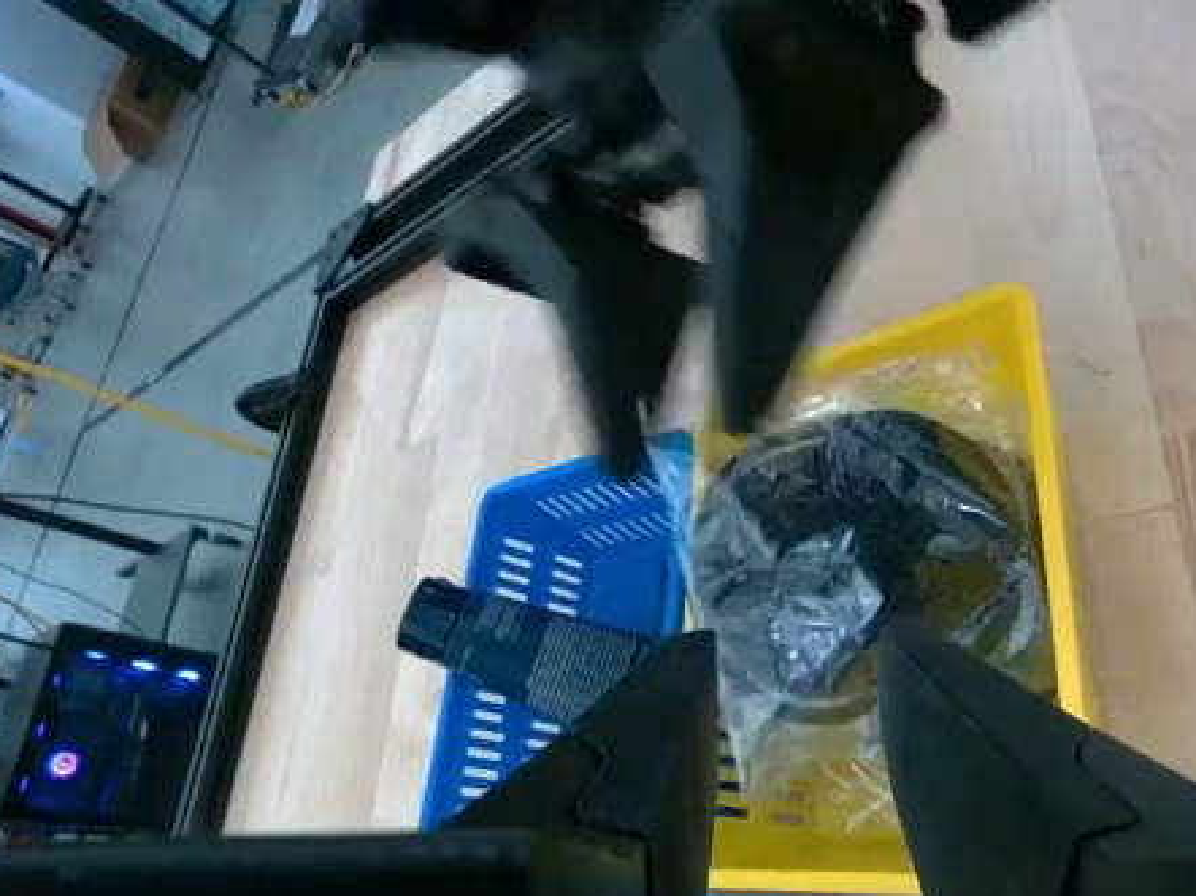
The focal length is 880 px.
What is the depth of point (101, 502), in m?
3.863
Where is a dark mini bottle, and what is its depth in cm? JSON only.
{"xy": [493, 637], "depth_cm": 31.0}
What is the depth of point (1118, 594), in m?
0.243
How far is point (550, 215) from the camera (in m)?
0.217
